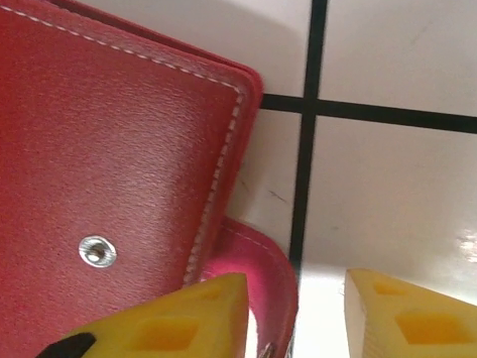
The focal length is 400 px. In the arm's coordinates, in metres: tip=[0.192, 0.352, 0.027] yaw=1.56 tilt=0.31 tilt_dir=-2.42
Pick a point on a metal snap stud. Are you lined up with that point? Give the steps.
Metal snap stud: at (98, 252)
Where the gripper would land: (307, 258)
Offset right in the picture: about -0.047 m
Offset up in the picture: about 0.009 m
Picture right, in the arm's axes = (cos(yaw), sin(yaw)) = (cos(1.56), sin(1.56)) = (0.011, 1.000)
Picture up, in the arm's axes = (-sin(yaw), cos(yaw)) = (-1.000, 0.011)
Move = offset right * picture right + offset up * picture up = -0.047 * (0.011, 1.000) + 0.009 * (-1.000, 0.011) = (-0.010, -0.047) m
Target = tip + move = (0.192, 0.352) + (-0.010, -0.047) = (0.182, 0.305) m
Distance to move = sqrt((-0.010)^2 + (-0.047)^2) = 0.048 m
Lined up (within 0.02 m)? 0.048 >= 0.02, so no
